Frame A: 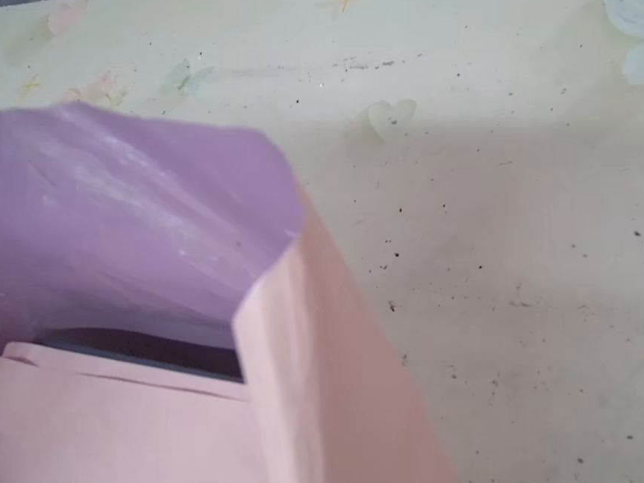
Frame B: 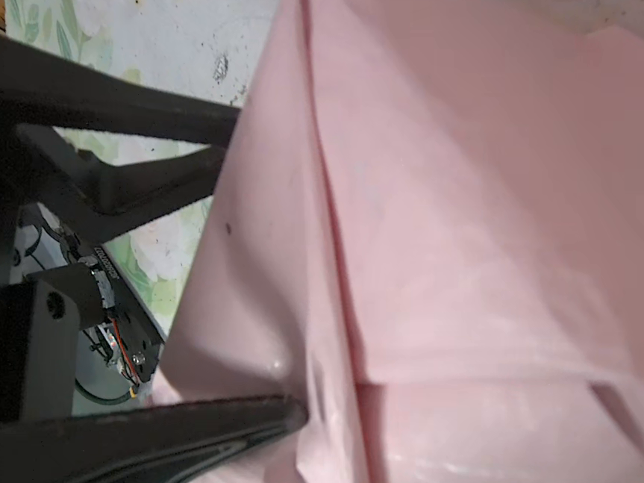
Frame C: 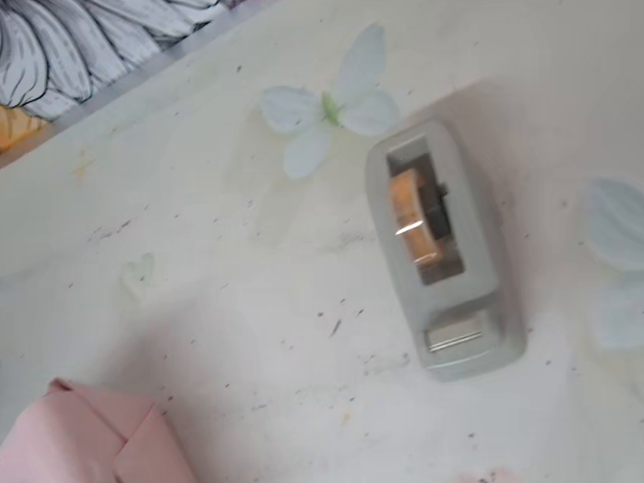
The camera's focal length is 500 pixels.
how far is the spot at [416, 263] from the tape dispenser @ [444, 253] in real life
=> 0.6 in.
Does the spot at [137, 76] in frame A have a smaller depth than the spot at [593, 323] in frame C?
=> No.
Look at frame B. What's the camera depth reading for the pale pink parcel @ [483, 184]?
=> 2.2 in.
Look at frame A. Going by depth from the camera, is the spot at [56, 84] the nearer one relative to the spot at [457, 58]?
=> No.
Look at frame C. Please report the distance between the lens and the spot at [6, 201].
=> 20.9 in.
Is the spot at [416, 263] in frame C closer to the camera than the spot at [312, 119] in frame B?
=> No.
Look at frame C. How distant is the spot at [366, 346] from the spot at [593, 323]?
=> 4.8 in.
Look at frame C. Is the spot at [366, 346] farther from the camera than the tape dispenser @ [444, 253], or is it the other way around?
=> The spot at [366, 346].
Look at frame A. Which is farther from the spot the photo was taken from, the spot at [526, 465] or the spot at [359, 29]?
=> The spot at [359, 29].
